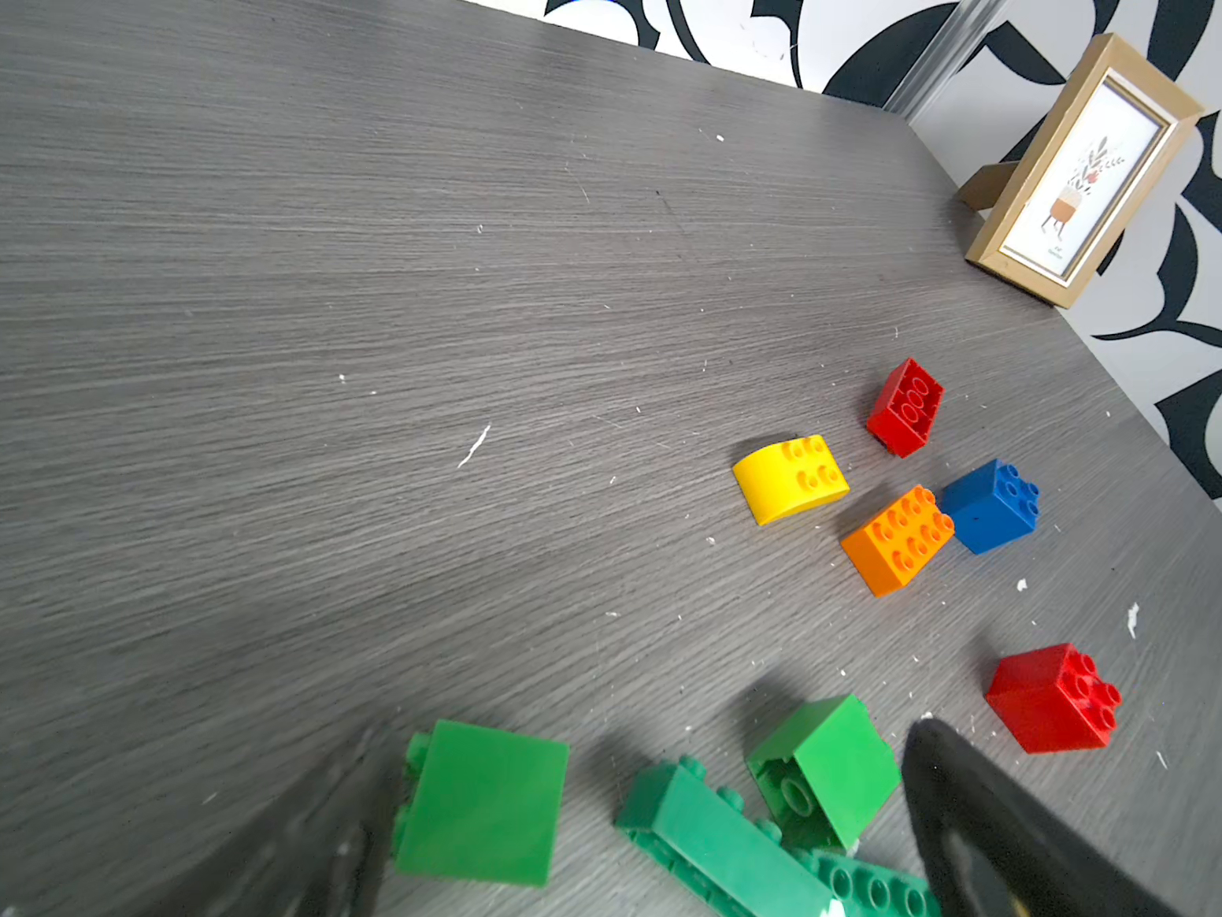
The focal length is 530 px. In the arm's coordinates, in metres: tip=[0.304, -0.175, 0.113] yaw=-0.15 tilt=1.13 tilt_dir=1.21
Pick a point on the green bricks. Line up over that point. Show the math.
Green bricks: at (482, 801)
Going straight down, the gripper lands at: (543, 788)
Offset right in the image ~ -0.016 m
Offset up in the image ~ -0.002 m
Image right, in the arm's axes = (cos(yaw), sin(yaw)) = (cos(-0.15), sin(-0.15)) = (0.989, -0.149)
Image up, in the arm's axes = (-sin(yaw), cos(yaw)) = (0.149, 0.989)
Move = offset right * image right + offset up * image up = -0.016 * (0.989, -0.149) + (-0.002) * (0.149, 0.989) = (-0.016, 0.000) m
Target = tip + move = (0.304, -0.175) + (-0.016, 0.000) = (0.288, -0.175) m
Length of the move = sqrt((-0.016)**2 + 0.000**2) = 0.016 m
Lined up to begin with (within 0.02 m)? 0.016 < 0.02, so yes
